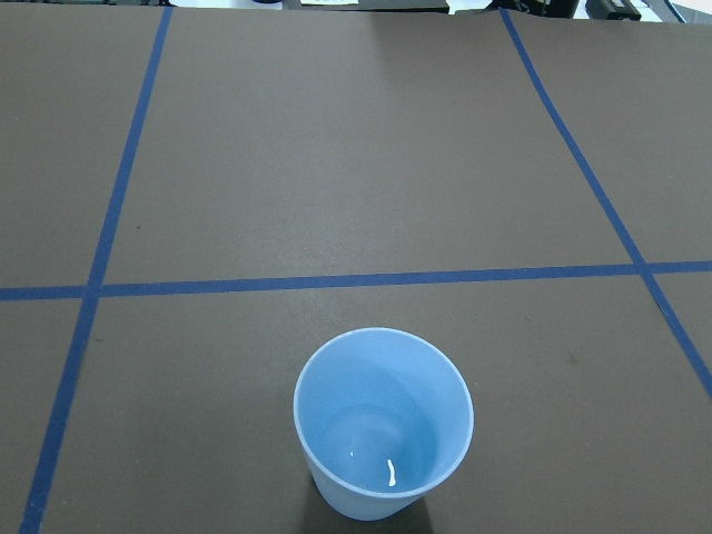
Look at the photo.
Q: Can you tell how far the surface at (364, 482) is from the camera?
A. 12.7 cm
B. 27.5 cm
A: B. 27.5 cm
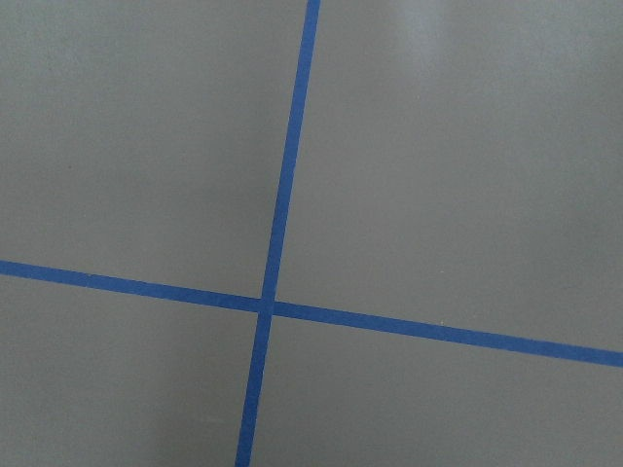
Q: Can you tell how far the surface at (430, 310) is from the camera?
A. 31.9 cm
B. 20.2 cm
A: A. 31.9 cm
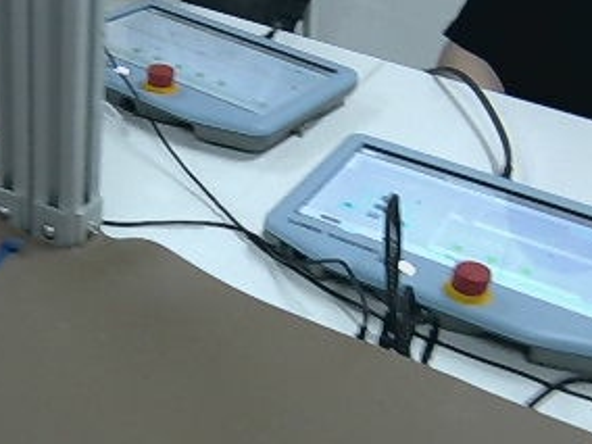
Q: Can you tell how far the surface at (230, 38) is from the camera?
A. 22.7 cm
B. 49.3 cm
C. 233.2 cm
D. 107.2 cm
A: D. 107.2 cm
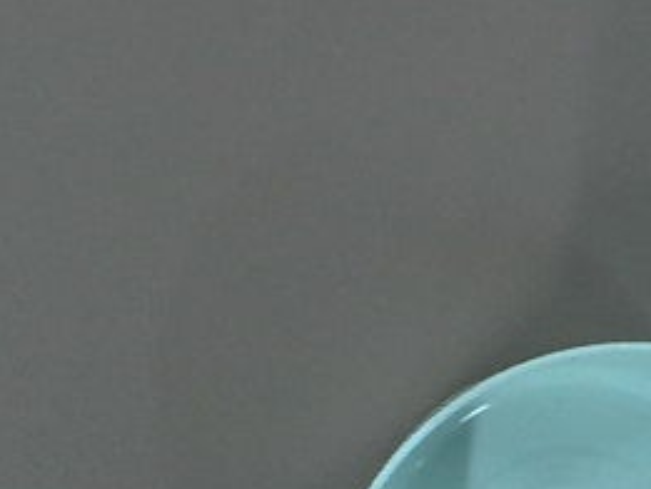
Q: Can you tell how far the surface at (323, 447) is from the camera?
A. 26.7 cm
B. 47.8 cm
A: A. 26.7 cm
